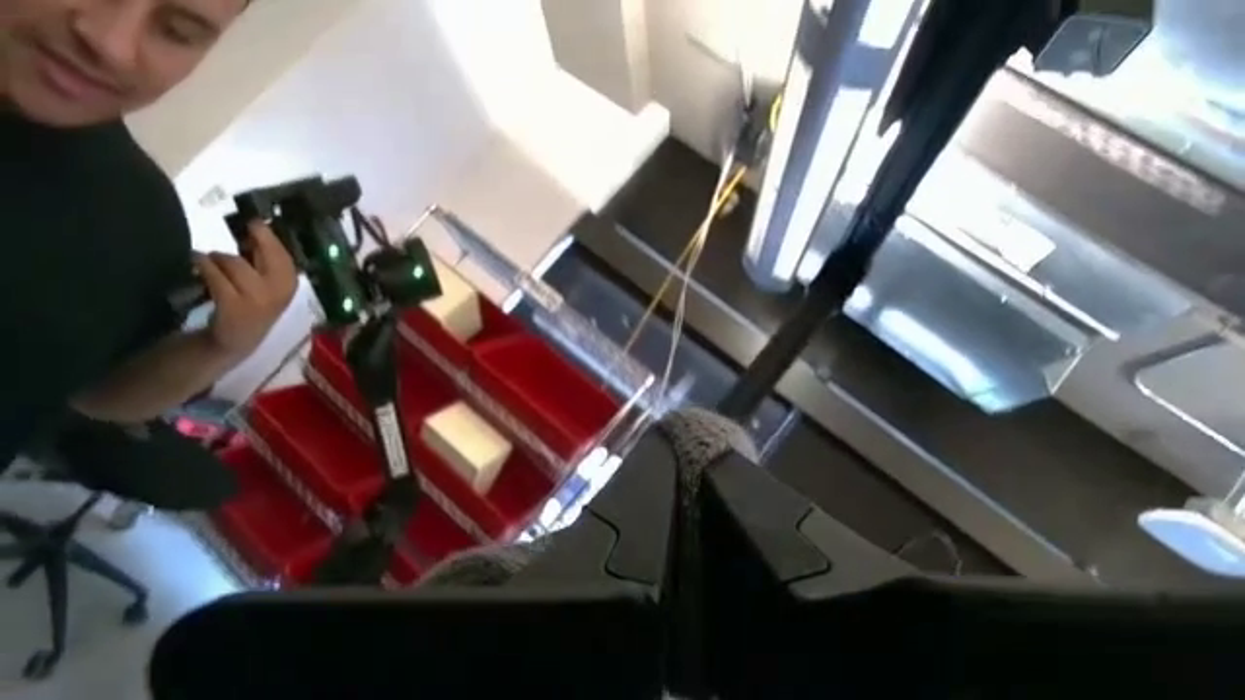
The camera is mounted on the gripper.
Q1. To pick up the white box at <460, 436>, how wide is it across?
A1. approx. 24 cm

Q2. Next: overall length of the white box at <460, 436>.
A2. approx. 36 cm

